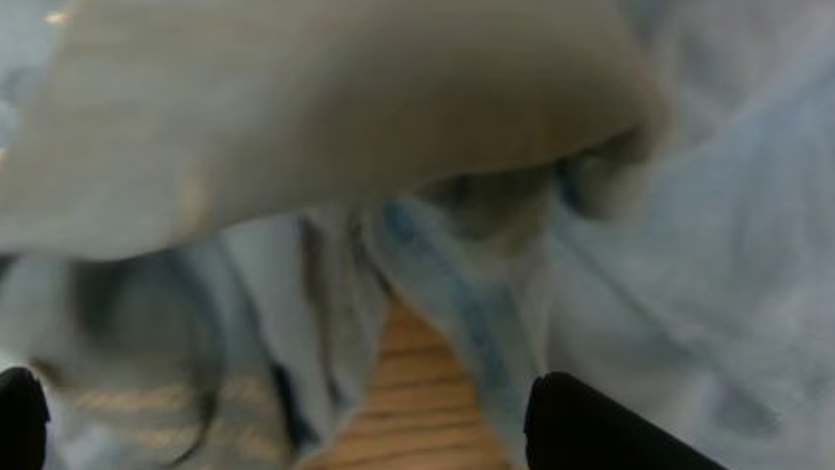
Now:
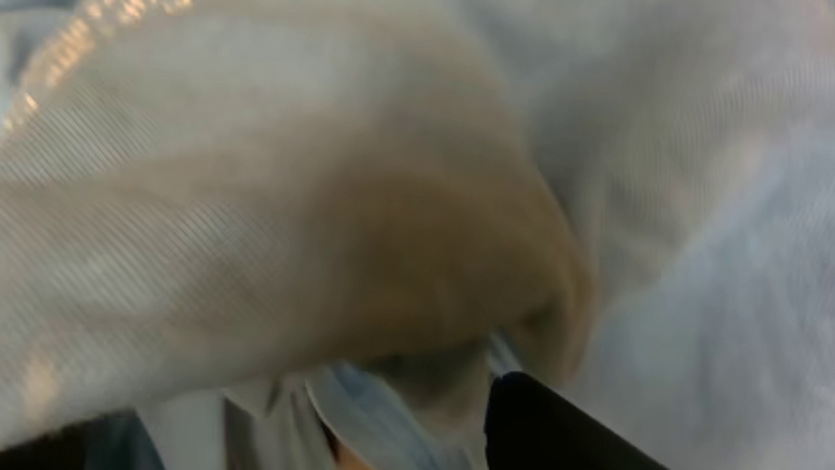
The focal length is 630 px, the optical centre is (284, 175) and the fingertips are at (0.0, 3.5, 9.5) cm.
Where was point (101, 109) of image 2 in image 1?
out of view
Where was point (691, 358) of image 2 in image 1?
[727, 215]
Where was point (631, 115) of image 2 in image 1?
out of view
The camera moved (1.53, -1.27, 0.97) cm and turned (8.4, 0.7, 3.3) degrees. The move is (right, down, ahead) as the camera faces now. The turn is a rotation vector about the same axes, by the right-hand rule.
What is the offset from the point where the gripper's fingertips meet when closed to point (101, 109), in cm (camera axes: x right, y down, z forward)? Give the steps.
In image 1: out of view, so can't triangulate
Depth ≈ 10.7 cm
Right of the camera = (x − centre x) × depth / focal length = (101 − 284) × 10.7 / 630 = -3.1 cm
Down from the camera = (y − centre y) × depth / focal length = (109 − 175) × 10.7 / 630 = -1.1 cm
Offset = (right, down, depth) − fingertips = (-3.1, -1.1, 10.7) − (0.0, 3.5, 9.5) = (-3.1, -4.6, 1.2) cm
Between the fingers? no
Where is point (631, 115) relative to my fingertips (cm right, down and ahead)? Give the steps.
In image 1: out of view, so can't triangulate
Depth ≈ 13.1 cm
Right of the camera = (x − centre x) × depth / focal length = (631 − 284) × 13.1 / 630 = 7.2 cm
Down from the camera = (y − centre y) × depth / focal length = (115 − 175) × 13.1 / 630 = -1.2 cm
Offset = (right, down, depth) − fingertips = (7.2, -1.2, 13.1) − (0.0, 3.5, 9.5) = (7.2, -4.7, 3.6) cm
Between the fingers? no
